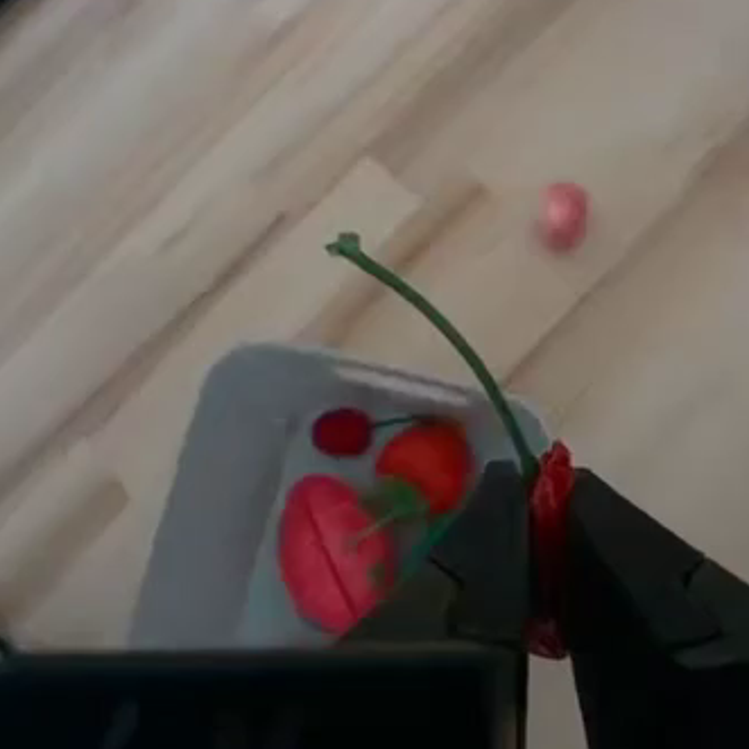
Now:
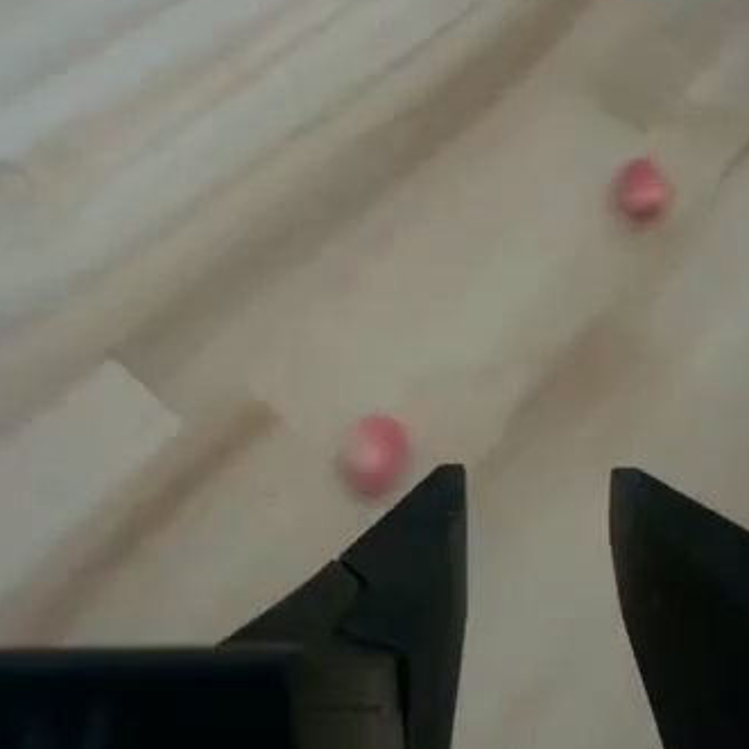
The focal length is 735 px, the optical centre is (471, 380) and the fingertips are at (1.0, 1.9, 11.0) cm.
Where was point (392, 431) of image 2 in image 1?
[575, 194]
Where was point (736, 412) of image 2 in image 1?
out of view
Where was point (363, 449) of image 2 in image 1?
[551, 210]
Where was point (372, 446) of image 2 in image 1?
[558, 208]
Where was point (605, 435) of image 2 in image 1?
out of view
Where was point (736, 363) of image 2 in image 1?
out of view
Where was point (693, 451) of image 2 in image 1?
out of view
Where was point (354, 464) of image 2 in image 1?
[545, 223]
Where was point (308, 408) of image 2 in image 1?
[513, 179]
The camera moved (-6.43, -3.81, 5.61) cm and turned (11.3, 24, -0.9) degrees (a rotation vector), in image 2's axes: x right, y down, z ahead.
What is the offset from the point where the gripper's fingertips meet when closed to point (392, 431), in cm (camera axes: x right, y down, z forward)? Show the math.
Same point in image 1: (575, 194)
Lens distortion: small
With the camera's turn undone = (575, 194) rotated by (-11.3, -24, 0.9) degrees = (263, 341)
Parallax in x = 263 - 392 = -129 px
Pixels from centre = 263 - 471 = -208 px
Depth = (focal length * move right - pixels from centre * move ahead) / parallax = (735 * (-6.43) - (-208) * 5.61) / (-129) = (-4726.05 - (-1166.88)) / (-129) = -3559.17 / (-129) = 27.6 cm
Right of the camera = (x - centre x) * depth / focal length = (392 - 471) * 27.6 / 735 = -3.0 cm
Down from the camera = (y - centre y) * depth / focal length = (431 - 380) * 27.6 / 735 = 1.9 cm
Offset = (right, down, depth) - fingertips = (-3.0, 1.9, 27.6) - (1.0, 1.9, 11.0) = (-4.0, 0.0, 16.6) cm
Would closing now pinch that exact spot? no
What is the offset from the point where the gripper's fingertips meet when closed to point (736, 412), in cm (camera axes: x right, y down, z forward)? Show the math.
Same point in image 1: out of view, so can't triangulate
Depth by eye: about 33.4 cm
Right of the camera = (x - centre x) * depth / focal length = (736 - 471) * 33.4 / 735 = 12.0 cm
Down from the camera = (y - centre y) * depth / focal length = (412 - 380) * 33.4 / 735 = 1.5 cm
Offset = (right, down, depth) - fingertips = (12.0, 1.5, 33.4) - (1.0, 1.9, 11.0) = (11.0, -0.4, 22.4) cm
Would closing now pinch that exact spot? no
